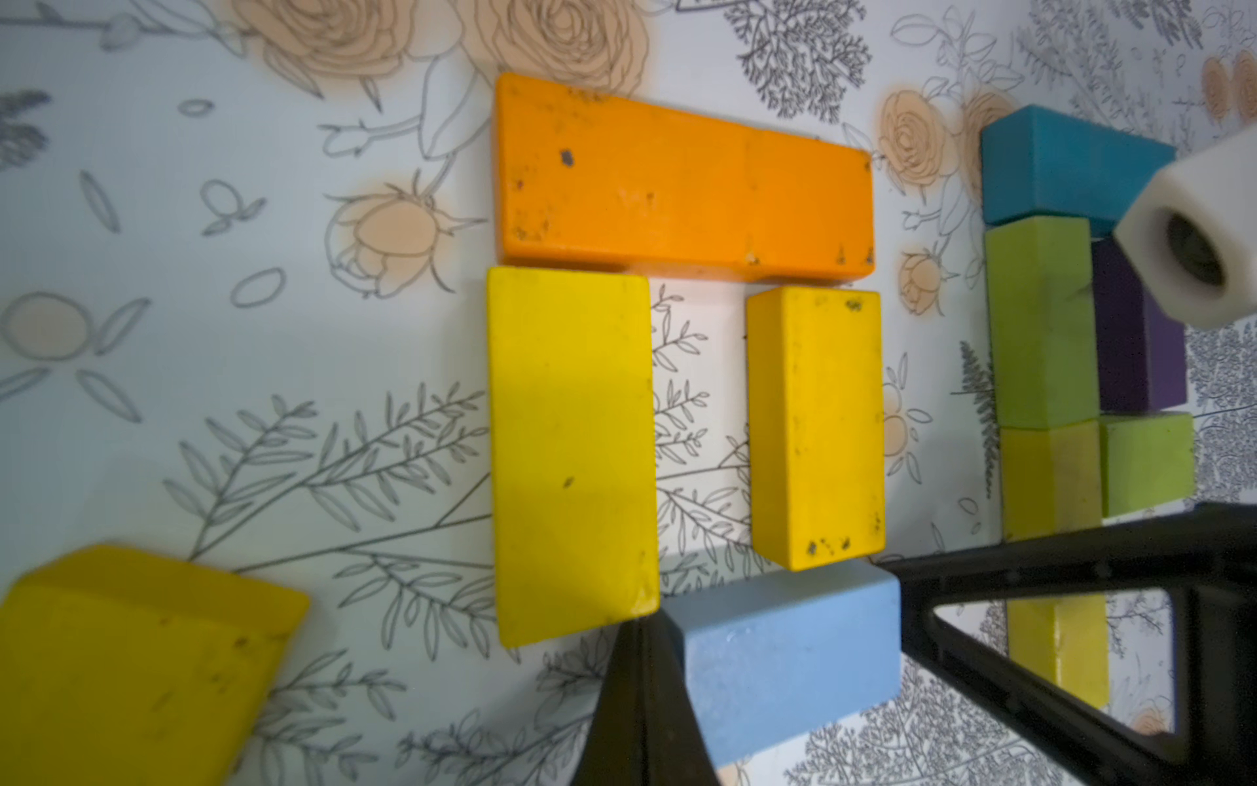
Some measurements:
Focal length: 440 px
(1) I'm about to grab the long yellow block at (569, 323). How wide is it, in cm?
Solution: 3
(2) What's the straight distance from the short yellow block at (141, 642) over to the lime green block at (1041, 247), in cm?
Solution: 21
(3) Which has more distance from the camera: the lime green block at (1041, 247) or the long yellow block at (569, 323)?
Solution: lime green block
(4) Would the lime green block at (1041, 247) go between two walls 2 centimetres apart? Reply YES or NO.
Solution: NO
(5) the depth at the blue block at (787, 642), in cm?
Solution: 9
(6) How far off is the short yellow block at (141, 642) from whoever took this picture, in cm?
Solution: 6
